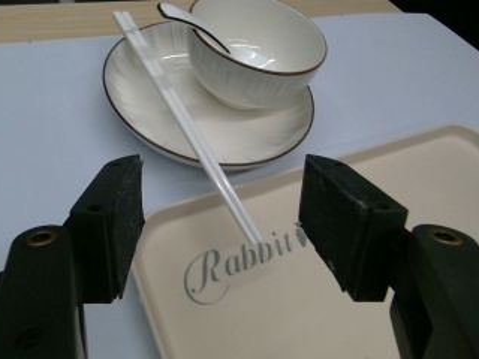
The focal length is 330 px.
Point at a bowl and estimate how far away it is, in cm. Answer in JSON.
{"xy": [259, 78], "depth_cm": 23.3}
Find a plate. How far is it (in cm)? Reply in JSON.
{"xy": [252, 136], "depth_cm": 28.4}
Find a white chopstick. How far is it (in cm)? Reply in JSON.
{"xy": [126, 24], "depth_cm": 28.8}
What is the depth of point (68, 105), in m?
0.27
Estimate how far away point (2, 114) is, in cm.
25.4
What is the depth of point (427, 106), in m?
0.37
